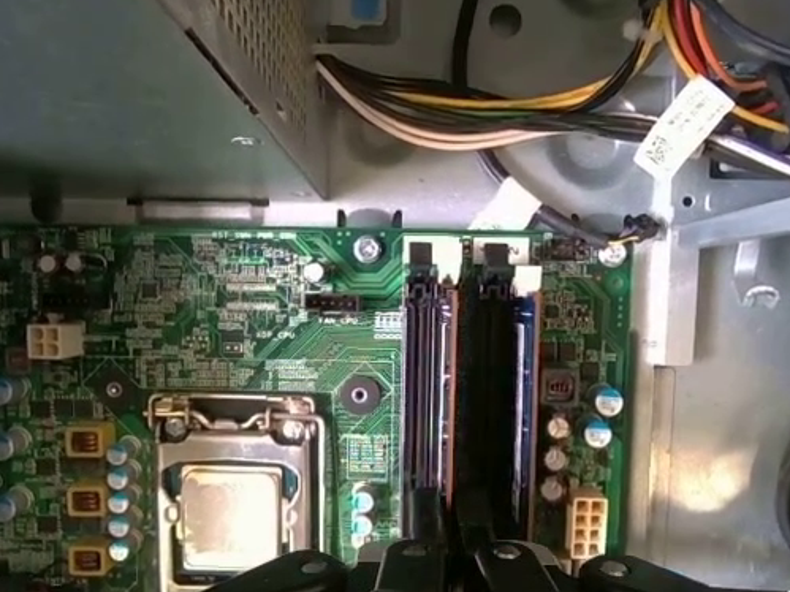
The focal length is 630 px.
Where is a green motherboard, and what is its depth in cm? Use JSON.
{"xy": [136, 412], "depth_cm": 19.0}
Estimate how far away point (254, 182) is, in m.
0.165
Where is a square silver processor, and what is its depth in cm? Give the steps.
Pixel: (231, 505)
Opposite edges: (181, 519), (282, 519)
Apparent size = 282 − 181 = 101 px
Actual size ≈ 3.1 cm
Depth = focal length × actual size ÷ apparent size = 630 × 3.1 ÷ 101 = 19.3 cm
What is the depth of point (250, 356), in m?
0.188
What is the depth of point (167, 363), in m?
0.188
